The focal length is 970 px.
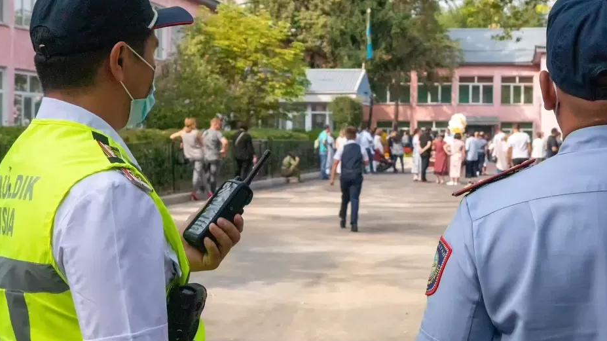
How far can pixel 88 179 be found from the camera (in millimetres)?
1850

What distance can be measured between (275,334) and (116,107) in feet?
18.2

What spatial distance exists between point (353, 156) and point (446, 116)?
58.8m

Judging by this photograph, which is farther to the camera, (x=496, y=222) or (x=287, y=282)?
(x=287, y=282)

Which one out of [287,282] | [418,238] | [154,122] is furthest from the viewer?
[154,122]

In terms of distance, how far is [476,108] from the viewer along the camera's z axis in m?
72.7

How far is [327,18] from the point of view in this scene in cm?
6169

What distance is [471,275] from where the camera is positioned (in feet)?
5.83

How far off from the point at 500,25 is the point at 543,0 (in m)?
1.41

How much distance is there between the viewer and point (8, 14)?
2715 cm

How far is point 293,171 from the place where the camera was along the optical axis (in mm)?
30544

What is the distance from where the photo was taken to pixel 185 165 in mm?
22724

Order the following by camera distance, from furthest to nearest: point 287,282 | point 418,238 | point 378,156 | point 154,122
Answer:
1. point 378,156
2. point 154,122
3. point 418,238
4. point 287,282

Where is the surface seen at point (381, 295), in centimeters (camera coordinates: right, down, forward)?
(75, 120, 930)

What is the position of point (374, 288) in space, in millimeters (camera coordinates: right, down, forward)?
(705, 1181, 9691)

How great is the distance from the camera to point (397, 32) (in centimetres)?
6119

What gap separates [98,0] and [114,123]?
0.97ft

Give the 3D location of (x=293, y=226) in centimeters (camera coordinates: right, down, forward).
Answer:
(-17, 91, 1599)

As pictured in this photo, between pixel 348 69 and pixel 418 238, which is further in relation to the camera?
pixel 348 69

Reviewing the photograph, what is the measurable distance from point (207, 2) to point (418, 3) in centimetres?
2716

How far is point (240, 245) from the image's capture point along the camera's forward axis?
1333 centimetres

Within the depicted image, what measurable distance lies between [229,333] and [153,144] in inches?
559

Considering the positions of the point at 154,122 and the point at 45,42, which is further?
the point at 154,122
